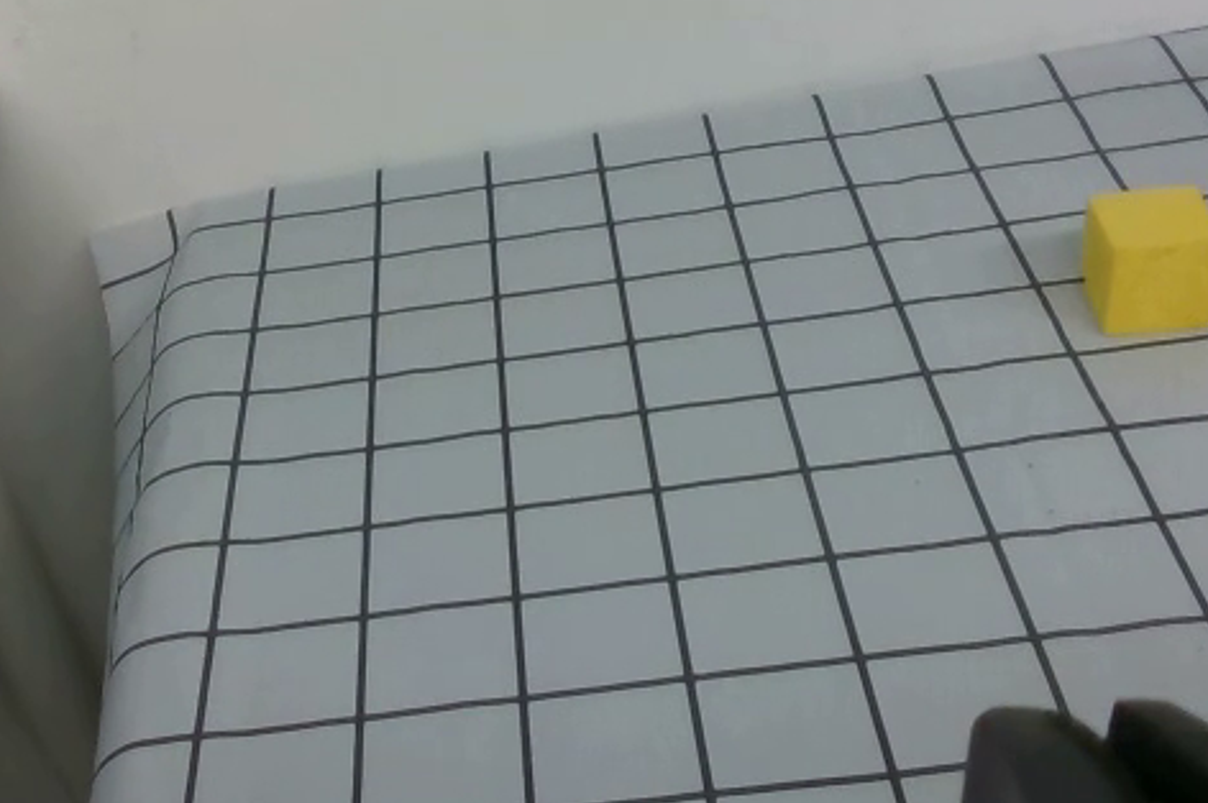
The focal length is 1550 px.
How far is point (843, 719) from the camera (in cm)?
46.4
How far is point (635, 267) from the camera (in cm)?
66.4
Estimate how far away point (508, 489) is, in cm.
56.7
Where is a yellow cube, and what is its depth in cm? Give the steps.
Location: (1152, 244)
Edge pixels: (1148, 190), (1160, 328)
Span in pixels = √((1160 - 1148)² + (328 - 190)²) = 139 px
Real span ≈ 5.1 cm
Distance = focal length × real span / span in pixels = 1550 × 5.1 / 139 = 56.9 cm
